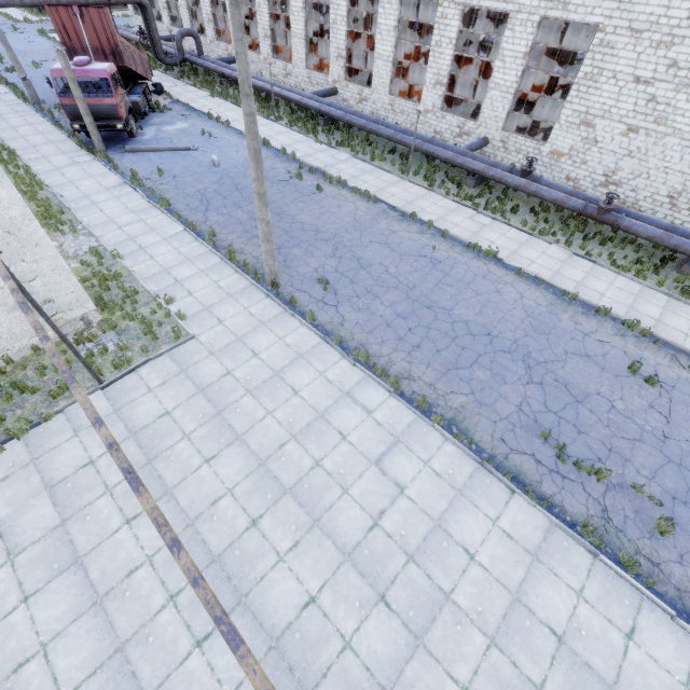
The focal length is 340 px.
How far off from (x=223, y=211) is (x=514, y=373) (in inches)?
578

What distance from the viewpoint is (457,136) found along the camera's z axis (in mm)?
23141

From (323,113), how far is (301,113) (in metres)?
3.49

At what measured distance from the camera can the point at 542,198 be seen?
57.6 ft

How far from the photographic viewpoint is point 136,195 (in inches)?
683

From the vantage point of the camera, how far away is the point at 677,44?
14.8 meters

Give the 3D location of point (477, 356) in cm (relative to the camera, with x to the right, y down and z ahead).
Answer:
(443, 38, 1157)

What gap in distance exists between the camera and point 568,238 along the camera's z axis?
1603 cm

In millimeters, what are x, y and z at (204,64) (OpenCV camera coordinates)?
(-12591, -25134, 30875)

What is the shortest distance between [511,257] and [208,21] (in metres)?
39.5

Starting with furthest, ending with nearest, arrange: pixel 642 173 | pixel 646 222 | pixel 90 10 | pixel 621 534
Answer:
pixel 90 10 → pixel 642 173 → pixel 646 222 → pixel 621 534

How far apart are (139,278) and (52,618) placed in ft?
33.8

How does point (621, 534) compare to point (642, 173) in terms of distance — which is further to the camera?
point (642, 173)

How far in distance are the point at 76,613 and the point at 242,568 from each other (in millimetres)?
3150

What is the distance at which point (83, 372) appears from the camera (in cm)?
1037

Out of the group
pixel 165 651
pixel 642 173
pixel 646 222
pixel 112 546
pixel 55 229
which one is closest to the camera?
pixel 165 651

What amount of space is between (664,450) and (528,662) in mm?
6978

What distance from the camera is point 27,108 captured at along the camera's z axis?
80.7 feet

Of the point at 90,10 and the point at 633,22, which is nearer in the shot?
the point at 633,22

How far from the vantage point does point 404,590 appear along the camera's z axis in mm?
7254

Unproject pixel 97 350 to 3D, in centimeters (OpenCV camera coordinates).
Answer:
(-755, 18, 1052)

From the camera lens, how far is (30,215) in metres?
8.89

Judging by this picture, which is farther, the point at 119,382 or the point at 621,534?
the point at 119,382
